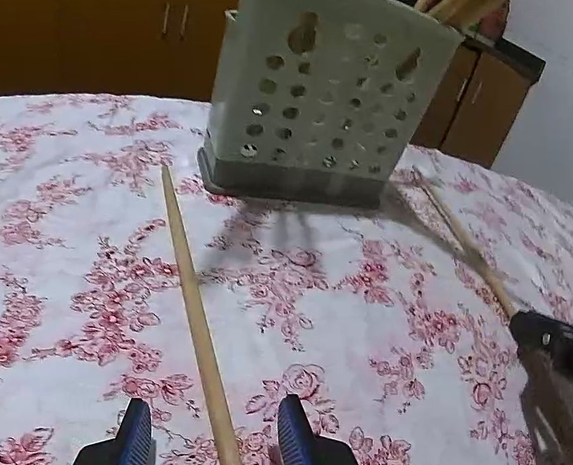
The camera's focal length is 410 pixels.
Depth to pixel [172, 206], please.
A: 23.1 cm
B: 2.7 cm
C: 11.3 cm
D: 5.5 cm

A

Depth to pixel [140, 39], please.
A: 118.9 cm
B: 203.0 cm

A

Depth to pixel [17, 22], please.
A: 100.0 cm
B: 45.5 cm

A

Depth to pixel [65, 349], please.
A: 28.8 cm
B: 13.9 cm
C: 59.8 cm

B

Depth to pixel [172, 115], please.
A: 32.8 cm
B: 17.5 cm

A

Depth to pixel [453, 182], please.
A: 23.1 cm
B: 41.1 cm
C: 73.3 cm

B

